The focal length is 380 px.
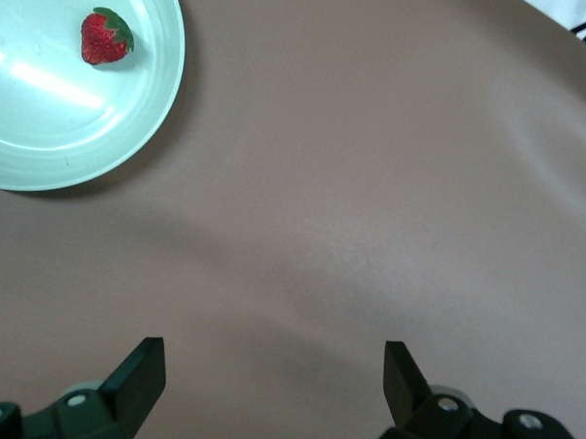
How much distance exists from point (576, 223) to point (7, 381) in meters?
0.50

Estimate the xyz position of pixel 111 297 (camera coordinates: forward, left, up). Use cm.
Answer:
(27.8, 13.5, -5.8)

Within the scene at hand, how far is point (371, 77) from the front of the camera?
0.30m

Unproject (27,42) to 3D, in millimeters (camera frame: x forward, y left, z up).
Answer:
(257, 181, 121)

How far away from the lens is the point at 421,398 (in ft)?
0.37

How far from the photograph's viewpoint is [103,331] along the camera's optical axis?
278 millimetres

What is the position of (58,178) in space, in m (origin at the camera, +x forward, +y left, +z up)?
(0.250, 0.156, 0.027)

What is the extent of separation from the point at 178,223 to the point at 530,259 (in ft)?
1.04

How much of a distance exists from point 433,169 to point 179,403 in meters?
0.28

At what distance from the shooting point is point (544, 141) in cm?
33.9

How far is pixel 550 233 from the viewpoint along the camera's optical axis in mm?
347

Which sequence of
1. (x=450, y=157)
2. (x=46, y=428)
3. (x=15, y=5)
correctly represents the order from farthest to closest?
(x=450, y=157) → (x=15, y=5) → (x=46, y=428)

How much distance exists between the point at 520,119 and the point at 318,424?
0.32m

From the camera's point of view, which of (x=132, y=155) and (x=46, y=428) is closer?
(x=46, y=428)

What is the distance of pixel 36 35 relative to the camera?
257 mm

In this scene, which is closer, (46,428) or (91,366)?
(46,428)

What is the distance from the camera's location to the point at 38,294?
269 mm

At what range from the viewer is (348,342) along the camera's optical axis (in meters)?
0.32

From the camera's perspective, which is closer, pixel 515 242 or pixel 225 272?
pixel 225 272

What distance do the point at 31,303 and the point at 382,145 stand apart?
29.2 centimetres

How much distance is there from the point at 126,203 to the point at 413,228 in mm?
231

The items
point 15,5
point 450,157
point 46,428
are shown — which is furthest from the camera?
point 450,157

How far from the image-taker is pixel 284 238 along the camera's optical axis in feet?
0.98
